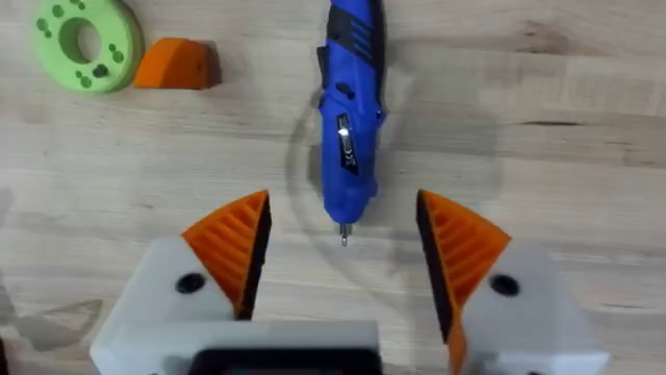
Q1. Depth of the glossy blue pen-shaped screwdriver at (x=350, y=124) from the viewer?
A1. About 30.7 cm.

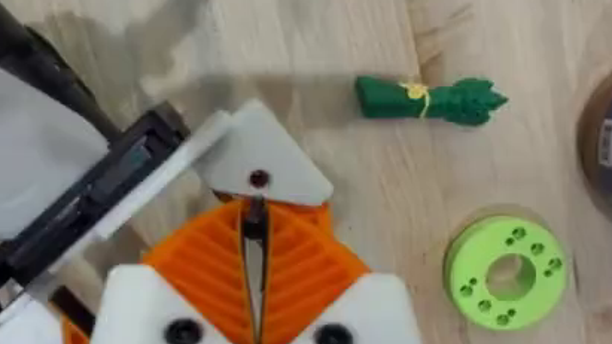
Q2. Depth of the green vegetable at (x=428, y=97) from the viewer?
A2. About 39.6 cm.

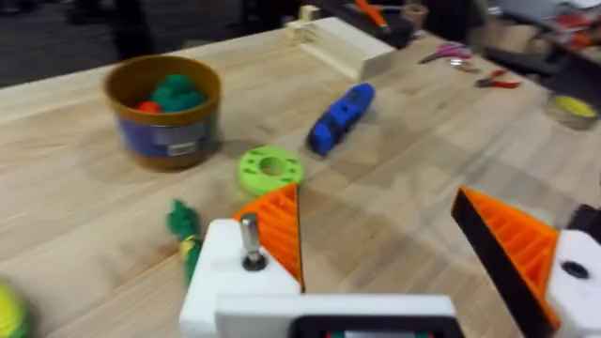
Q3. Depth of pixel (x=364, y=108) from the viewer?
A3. About 58.7 cm.

